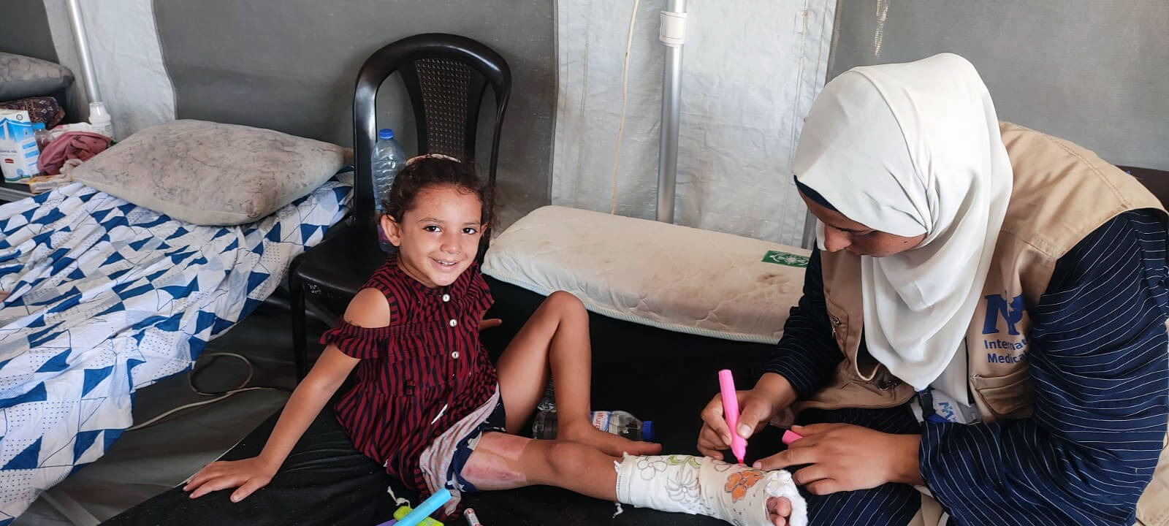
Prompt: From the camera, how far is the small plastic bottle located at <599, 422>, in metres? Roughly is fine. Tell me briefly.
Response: It's 1.6 m away.

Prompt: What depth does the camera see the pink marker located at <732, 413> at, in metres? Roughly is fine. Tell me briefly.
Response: Roughly 1.4 m from the viewpoint.

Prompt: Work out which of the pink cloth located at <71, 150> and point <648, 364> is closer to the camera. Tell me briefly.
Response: Point <648, 364> is nearer the lens.

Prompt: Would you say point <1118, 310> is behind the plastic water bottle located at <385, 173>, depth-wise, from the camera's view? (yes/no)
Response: No.

